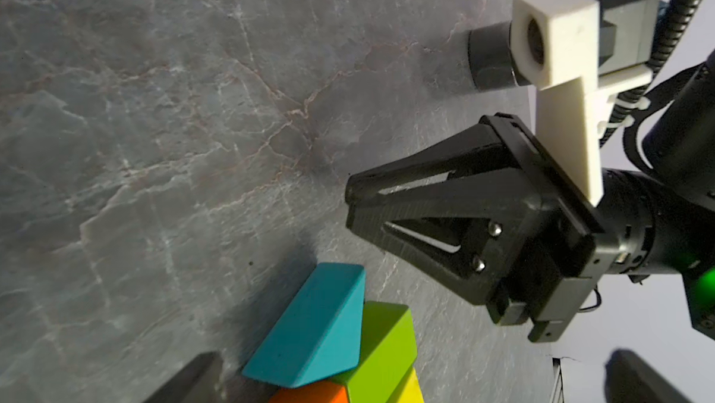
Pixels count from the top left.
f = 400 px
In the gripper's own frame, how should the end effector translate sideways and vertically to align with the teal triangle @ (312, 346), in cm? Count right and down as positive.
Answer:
[-4, 5]
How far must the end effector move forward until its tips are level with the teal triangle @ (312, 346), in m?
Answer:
0.05
